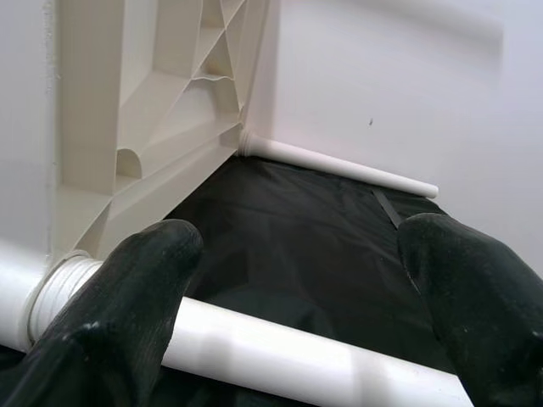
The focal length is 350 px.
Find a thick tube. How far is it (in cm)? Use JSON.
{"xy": [253, 144], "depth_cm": 61.2}
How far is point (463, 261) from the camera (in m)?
0.072
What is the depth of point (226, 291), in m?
0.237
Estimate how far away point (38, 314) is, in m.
0.145
